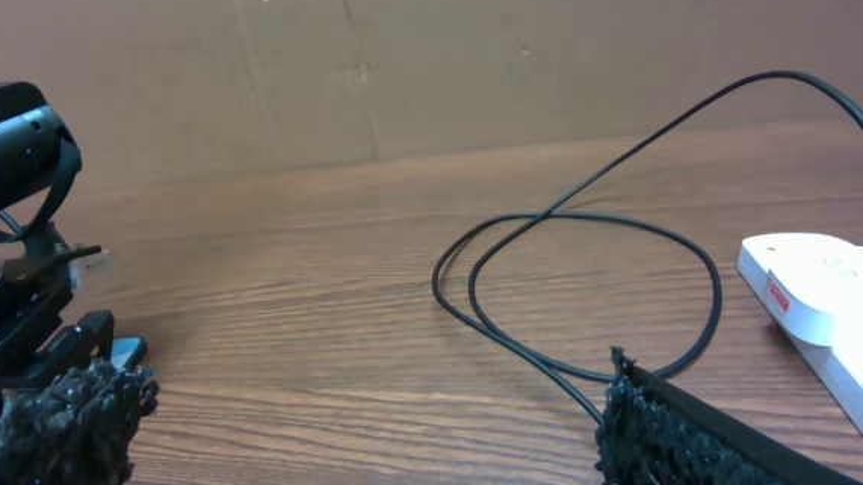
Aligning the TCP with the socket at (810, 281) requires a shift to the right.
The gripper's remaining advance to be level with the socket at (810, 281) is 6.1 in.
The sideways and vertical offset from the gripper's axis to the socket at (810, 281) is 9.3 in right and 2.9 in down.
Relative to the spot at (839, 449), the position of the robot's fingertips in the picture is higher.
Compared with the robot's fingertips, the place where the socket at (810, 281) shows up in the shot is higher.
